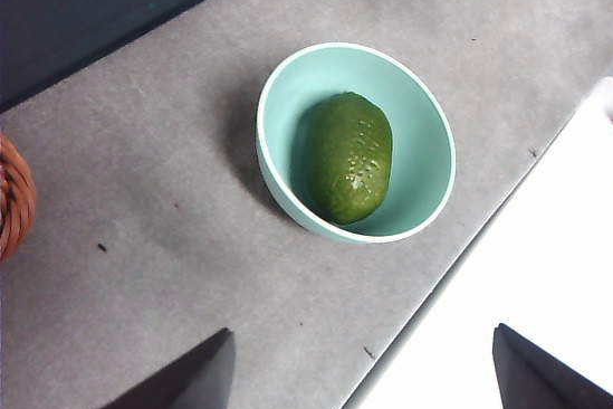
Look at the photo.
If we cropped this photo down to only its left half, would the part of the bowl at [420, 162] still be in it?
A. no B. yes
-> A. no
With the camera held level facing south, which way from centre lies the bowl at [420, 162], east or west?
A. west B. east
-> A. west
